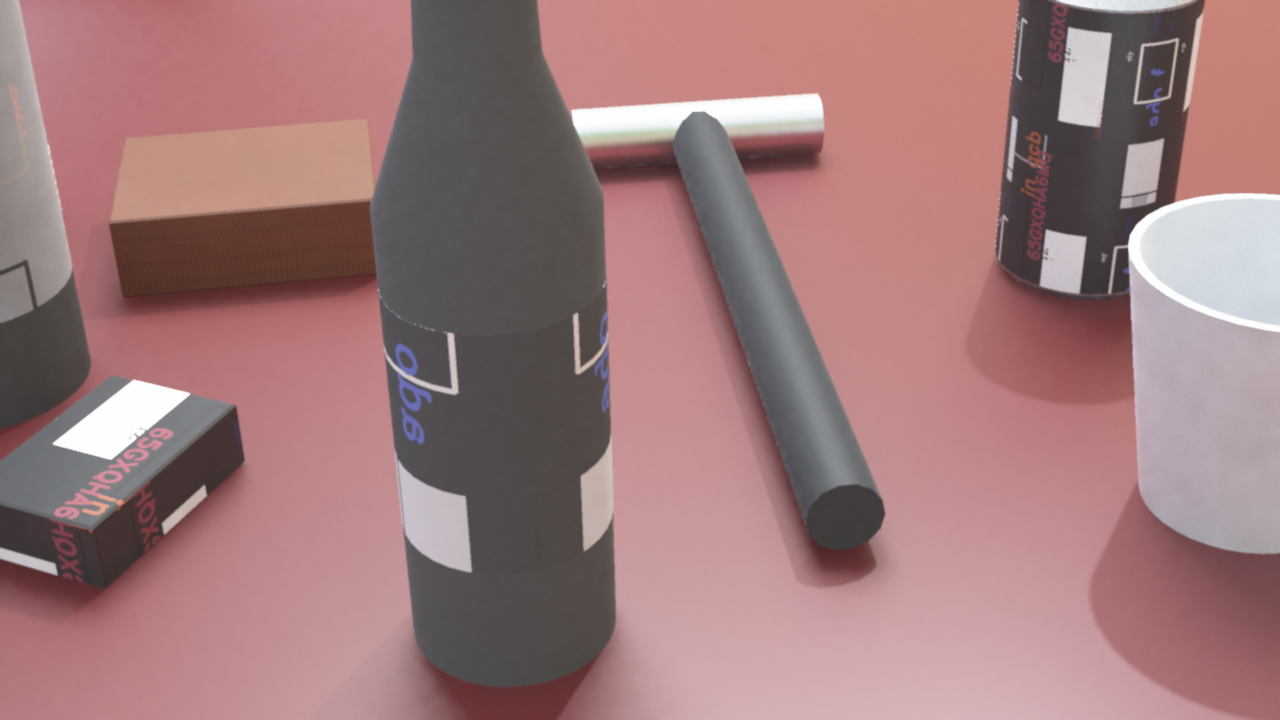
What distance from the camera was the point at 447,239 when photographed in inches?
17.34

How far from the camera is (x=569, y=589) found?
0.501 m

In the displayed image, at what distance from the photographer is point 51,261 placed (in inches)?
24.62

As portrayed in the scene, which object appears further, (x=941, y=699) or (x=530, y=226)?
(x=941, y=699)

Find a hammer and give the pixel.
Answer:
(757, 284)

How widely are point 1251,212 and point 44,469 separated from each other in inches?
15.37

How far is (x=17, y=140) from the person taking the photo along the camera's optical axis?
1.960 ft

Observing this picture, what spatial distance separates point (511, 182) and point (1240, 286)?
0.271 meters

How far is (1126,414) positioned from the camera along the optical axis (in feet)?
2.057

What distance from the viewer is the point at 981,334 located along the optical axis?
675 millimetres

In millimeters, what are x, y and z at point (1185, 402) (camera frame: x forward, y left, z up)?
(537, -162, -13)

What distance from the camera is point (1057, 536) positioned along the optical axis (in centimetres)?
56.7

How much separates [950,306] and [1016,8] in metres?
0.334

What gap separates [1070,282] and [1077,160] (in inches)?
1.99

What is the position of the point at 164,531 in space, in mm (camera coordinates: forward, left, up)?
(574, 151, -54)

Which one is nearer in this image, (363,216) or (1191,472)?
(1191,472)

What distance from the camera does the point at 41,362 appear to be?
0.631 m

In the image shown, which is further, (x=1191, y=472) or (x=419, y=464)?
(x=1191, y=472)
